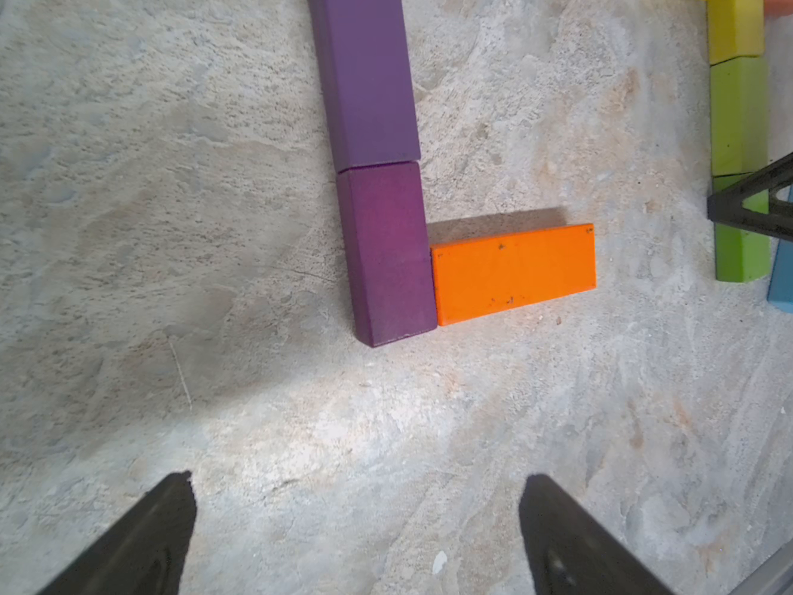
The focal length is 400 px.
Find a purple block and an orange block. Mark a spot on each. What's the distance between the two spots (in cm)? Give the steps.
Purple block: pixel (378, 194), depth ≈ 13.7 cm
Orange block: pixel (493, 274), depth ≈ 15.8 cm
Gap across the image ≈ 5.3 cm
Depth gap = 15.8 - 13.7 = 2.1 cm
Distance = sqrt(gap across the image^2 + depth gap^2) = sqrt(5.3^2 + 2.1^2) = 5.7 cm
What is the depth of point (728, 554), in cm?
26.7
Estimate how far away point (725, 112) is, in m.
0.229
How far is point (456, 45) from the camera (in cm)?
16.2
